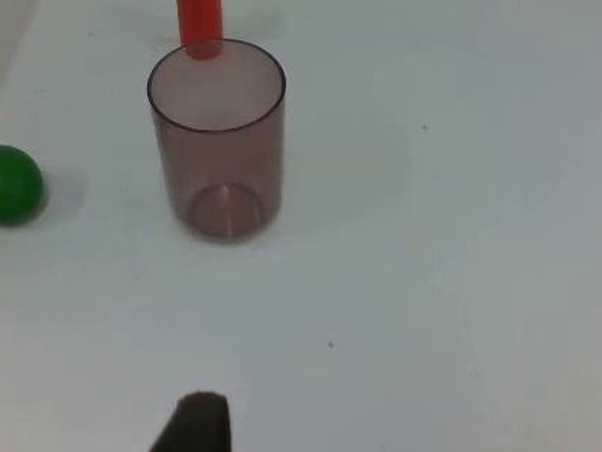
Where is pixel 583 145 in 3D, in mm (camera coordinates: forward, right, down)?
(548, 173, -50)

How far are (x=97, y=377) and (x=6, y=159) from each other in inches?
5.29

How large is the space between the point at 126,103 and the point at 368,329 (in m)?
0.227

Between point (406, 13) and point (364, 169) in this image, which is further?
point (406, 13)

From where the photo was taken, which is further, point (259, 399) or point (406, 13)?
point (406, 13)

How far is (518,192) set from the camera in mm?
522

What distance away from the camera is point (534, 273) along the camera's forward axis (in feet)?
1.591

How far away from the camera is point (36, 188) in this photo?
1.610ft

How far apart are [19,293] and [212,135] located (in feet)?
0.487

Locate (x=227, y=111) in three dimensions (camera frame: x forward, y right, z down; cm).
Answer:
(47.9, -4.0, -6.3)

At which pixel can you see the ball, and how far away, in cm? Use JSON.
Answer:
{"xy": [3, 185], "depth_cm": 47.5}

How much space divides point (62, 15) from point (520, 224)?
0.351m

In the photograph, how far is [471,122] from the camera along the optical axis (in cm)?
56.1

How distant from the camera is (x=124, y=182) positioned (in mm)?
523

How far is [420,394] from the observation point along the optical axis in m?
0.436

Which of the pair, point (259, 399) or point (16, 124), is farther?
point (16, 124)

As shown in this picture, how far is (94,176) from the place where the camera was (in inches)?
20.68

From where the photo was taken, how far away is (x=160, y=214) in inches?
19.97
